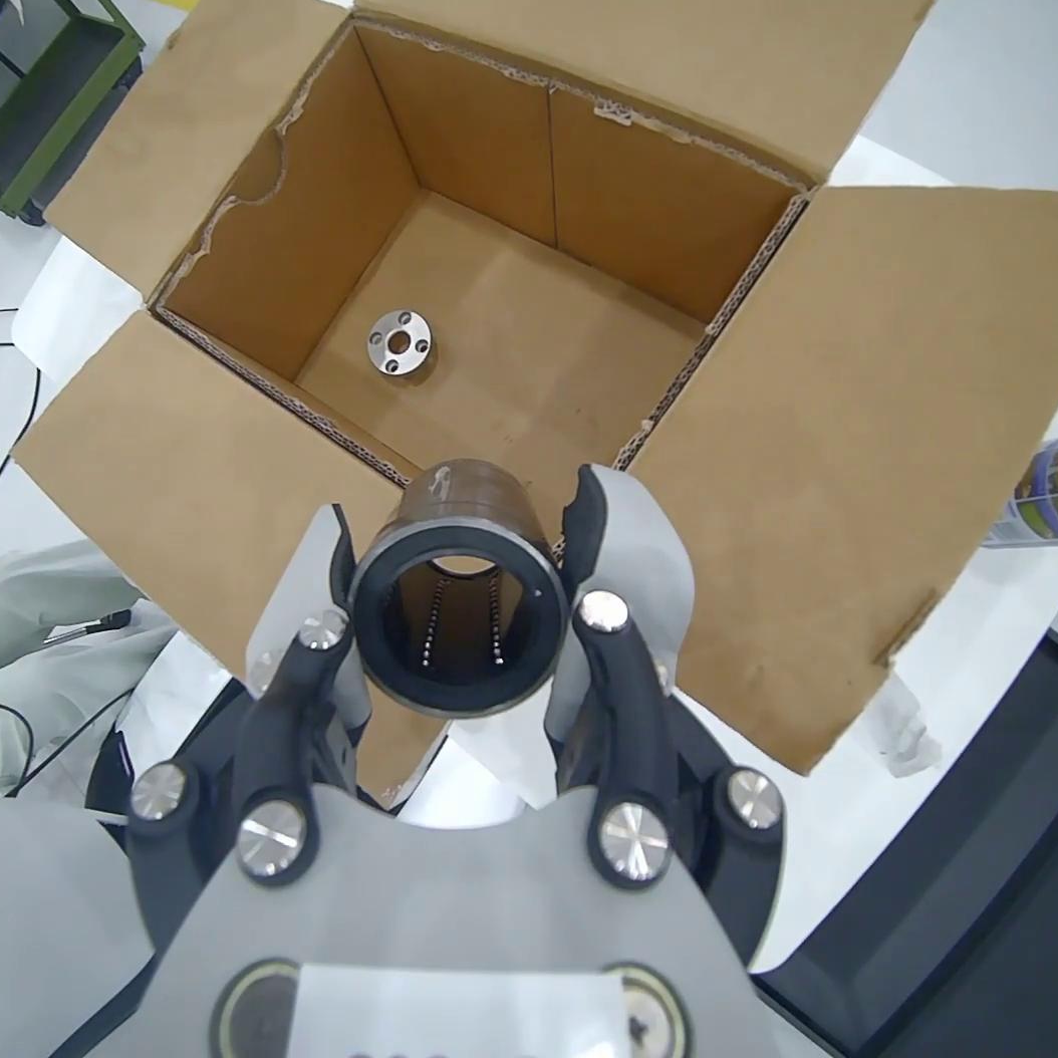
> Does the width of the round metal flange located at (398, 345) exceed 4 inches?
No
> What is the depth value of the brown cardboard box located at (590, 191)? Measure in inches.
12.2 inches
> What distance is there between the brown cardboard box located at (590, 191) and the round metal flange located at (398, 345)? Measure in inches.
7.5 inches
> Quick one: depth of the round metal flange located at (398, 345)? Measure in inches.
16.1 inches
